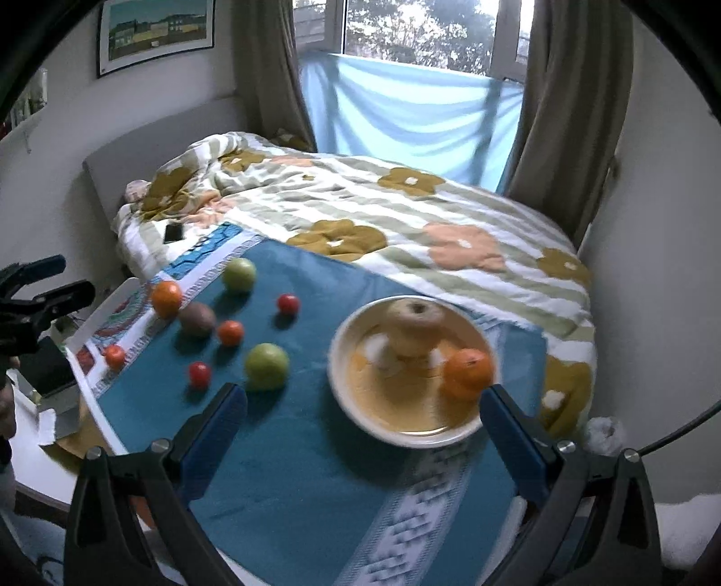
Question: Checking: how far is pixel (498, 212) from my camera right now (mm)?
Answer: 972 mm

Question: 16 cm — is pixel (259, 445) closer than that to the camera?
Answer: no

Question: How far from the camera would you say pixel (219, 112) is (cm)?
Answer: 119.5 cm

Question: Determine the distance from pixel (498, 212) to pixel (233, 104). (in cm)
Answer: 166.2 cm

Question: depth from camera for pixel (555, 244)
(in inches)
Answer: 35.0 in

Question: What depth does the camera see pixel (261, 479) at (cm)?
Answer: 23.1 cm

